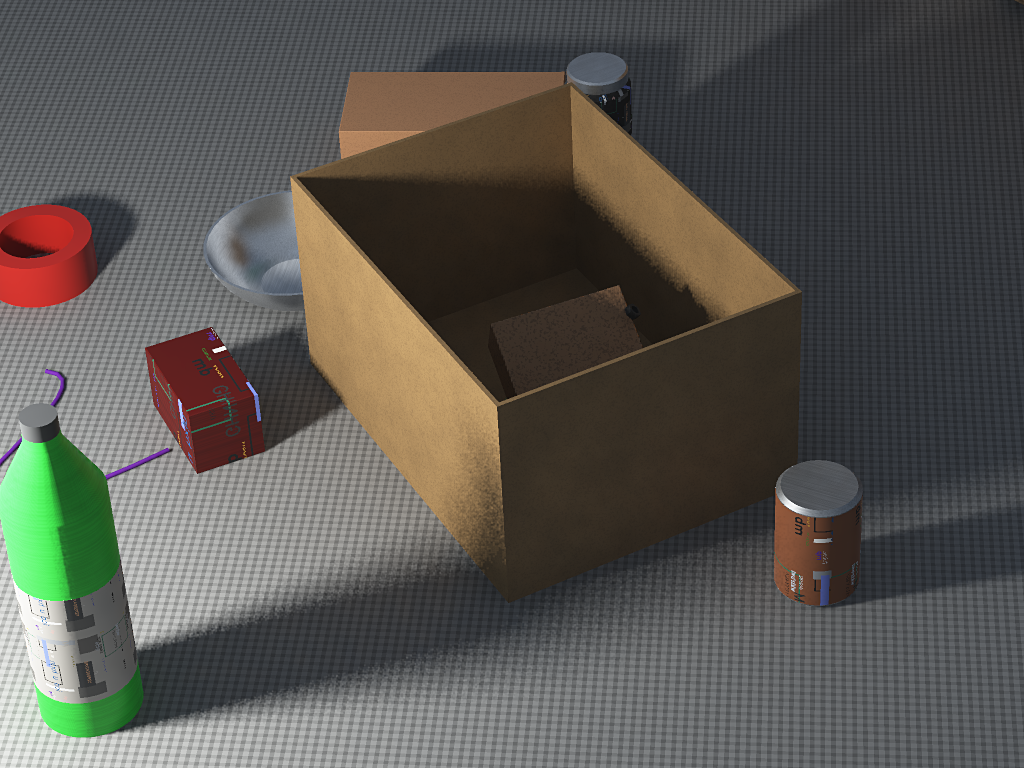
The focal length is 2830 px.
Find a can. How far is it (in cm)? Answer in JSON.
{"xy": [817, 532], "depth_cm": 239.1}
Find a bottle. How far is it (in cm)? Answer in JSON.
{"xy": [69, 582], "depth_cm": 225.5}
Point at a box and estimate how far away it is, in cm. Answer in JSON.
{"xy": [205, 400], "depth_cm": 259.9}
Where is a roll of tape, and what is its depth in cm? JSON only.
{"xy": [50, 270], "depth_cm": 281.8}
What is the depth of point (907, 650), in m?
2.40
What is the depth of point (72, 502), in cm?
222.0
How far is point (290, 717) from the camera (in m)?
2.37
